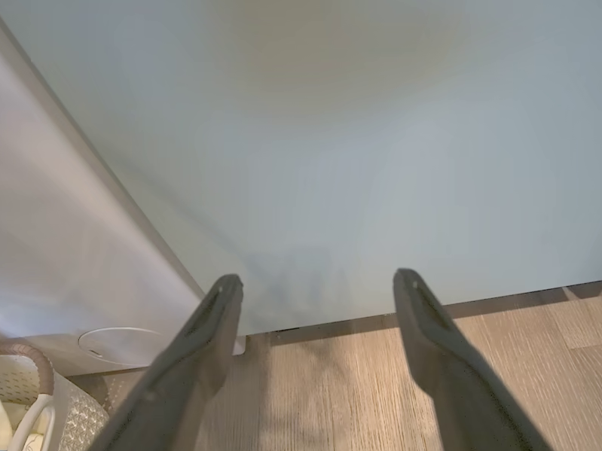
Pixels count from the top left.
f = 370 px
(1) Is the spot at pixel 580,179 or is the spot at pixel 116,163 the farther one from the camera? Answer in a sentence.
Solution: Measured from the camera, the farther of the spot at pixel 580,179 and the spot at pixel 116,163 is the spot at pixel 580,179.
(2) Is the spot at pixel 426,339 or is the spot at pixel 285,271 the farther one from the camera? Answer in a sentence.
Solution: Measured from the camera, the farther of the spot at pixel 426,339 and the spot at pixel 285,271 is the spot at pixel 285,271.
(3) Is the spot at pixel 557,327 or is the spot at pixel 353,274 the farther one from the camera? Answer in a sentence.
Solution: Measured from the camera, the farther of the spot at pixel 557,327 and the spot at pixel 353,274 is the spot at pixel 557,327.
